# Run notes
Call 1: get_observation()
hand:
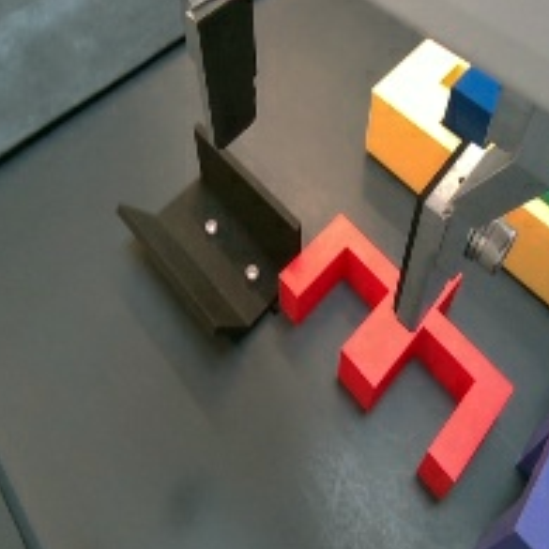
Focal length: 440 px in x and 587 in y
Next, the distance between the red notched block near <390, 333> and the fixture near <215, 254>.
About 14.9 cm
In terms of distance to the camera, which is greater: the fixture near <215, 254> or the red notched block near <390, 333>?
The fixture
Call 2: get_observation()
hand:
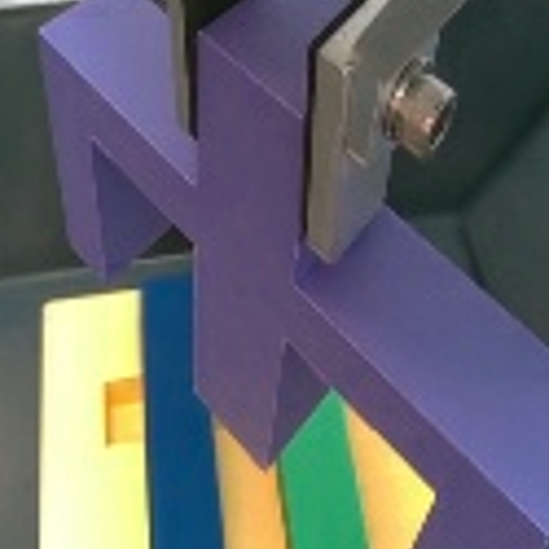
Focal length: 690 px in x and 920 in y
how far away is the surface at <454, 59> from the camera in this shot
About 47.4 cm
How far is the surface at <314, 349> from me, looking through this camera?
About 16.2 cm
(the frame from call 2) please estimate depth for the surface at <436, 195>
About 52.8 cm
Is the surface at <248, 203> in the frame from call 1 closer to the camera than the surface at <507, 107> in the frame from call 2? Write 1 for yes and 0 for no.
1
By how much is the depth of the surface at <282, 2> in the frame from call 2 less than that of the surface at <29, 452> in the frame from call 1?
15.1 cm
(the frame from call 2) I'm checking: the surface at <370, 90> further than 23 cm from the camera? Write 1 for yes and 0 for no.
0
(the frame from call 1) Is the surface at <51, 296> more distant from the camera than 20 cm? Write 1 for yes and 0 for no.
1
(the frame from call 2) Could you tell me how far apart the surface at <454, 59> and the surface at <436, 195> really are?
About 8.4 cm
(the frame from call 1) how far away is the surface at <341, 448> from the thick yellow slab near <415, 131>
About 20.3 cm
